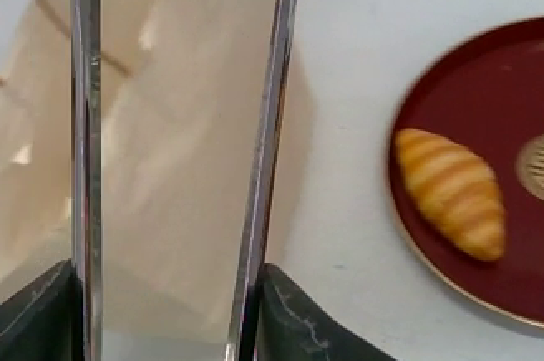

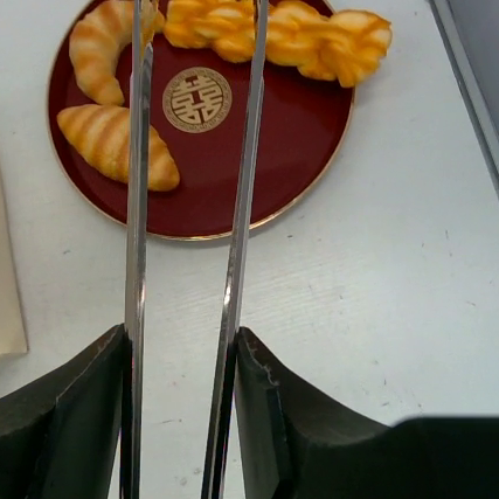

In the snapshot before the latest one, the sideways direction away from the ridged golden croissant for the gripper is left.
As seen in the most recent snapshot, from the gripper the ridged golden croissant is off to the left.
